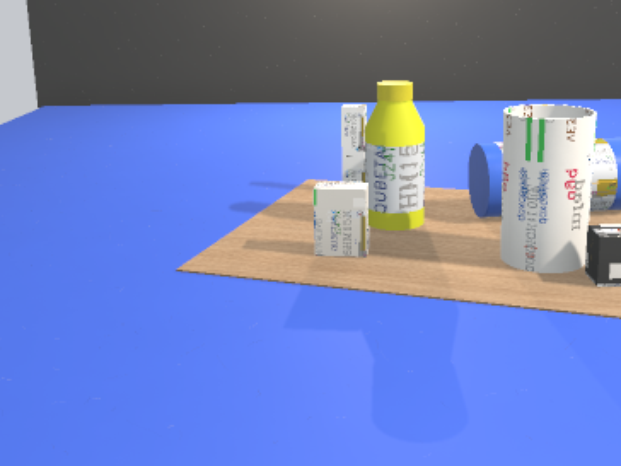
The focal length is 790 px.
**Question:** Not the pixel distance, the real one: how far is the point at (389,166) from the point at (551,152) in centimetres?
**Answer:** 15.0cm

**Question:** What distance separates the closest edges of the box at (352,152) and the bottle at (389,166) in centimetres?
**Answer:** 6.4cm

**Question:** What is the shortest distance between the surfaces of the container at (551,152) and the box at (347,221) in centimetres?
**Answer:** 9.9cm

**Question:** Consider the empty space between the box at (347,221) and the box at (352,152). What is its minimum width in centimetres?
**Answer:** 15.4cm

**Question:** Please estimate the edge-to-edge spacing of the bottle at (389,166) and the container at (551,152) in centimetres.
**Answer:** 8.5cm

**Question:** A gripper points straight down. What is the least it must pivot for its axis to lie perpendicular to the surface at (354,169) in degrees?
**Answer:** 90°

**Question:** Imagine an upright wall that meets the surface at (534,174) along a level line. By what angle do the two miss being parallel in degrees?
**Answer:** 1°

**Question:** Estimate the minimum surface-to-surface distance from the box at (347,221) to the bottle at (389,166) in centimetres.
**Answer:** 4.8cm

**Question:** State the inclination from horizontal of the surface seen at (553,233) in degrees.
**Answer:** 89°

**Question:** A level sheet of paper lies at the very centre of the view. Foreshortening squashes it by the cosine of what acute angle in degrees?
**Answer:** 72°

